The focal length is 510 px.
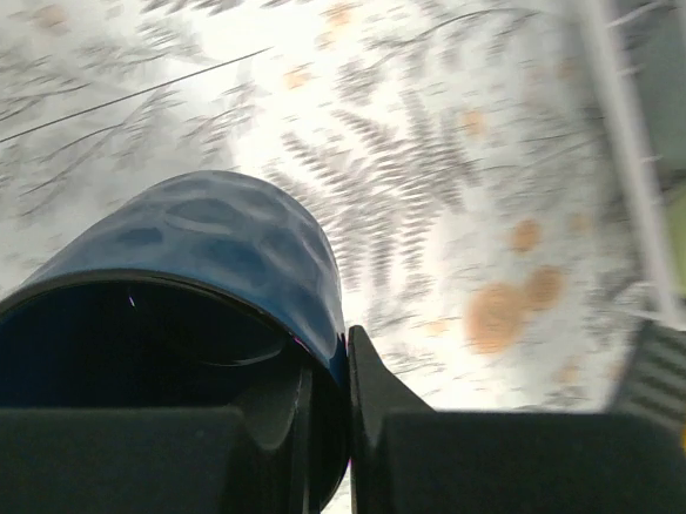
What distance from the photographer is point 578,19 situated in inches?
12.46

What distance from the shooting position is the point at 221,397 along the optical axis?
16.5 cm

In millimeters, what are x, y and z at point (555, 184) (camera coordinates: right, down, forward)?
(136, -46, 325)

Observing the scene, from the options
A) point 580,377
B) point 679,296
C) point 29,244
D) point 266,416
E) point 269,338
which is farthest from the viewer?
point 580,377

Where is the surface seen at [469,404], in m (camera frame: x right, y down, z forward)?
(0.081, 0.094, 0.321)

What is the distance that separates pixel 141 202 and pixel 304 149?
0.14 meters

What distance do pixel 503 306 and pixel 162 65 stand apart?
0.24m

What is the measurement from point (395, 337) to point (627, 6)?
0.26m

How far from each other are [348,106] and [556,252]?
171 mm

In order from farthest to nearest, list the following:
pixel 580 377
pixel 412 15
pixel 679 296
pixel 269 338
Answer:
pixel 580 377 → pixel 679 296 → pixel 412 15 → pixel 269 338

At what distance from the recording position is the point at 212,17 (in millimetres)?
236

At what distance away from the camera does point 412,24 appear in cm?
27.5

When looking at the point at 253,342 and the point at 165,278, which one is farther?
the point at 253,342

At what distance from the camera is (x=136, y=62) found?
8.93 inches

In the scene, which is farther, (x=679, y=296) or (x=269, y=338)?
(x=679, y=296)

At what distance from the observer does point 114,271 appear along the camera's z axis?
0.319 feet

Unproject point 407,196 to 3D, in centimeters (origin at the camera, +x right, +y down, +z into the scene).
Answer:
(3.6, -3.4, 28.6)

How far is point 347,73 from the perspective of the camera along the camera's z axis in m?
0.26

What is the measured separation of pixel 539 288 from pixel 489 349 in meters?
0.05

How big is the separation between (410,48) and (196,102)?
0.392 feet

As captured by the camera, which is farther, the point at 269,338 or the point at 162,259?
the point at 269,338

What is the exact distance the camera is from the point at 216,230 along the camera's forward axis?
118 mm

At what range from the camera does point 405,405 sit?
0.09m
